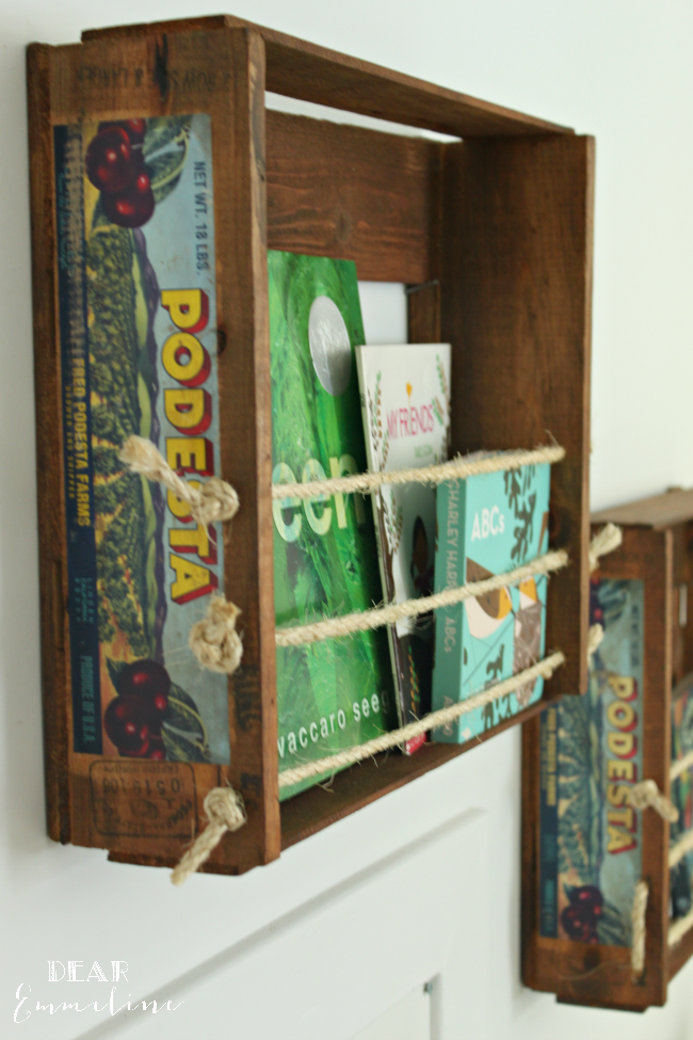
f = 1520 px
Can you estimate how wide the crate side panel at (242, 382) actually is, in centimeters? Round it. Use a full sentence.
The crate side panel at (242, 382) has a width of 9 centimeters.

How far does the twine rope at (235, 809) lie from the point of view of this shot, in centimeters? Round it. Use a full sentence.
In camera coordinates, the twine rope at (235, 809) has a depth of 67 centimeters.

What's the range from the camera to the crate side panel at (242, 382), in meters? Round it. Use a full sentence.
The crate side panel at (242, 382) lies at roughly 0.66 meters from the camera.

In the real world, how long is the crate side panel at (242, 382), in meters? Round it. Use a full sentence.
Measured end to end, the crate side panel at (242, 382) is approximately 0.36 meters.

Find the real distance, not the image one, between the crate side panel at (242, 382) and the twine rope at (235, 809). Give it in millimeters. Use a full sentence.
The direct distance between the crate side panel at (242, 382) and the twine rope at (235, 809) works out to 187 millimeters.

